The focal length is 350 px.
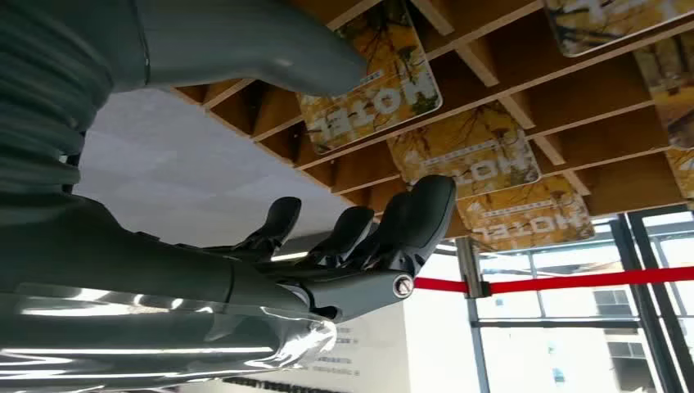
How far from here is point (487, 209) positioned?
17.0 centimetres

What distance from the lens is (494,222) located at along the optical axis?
17.0cm
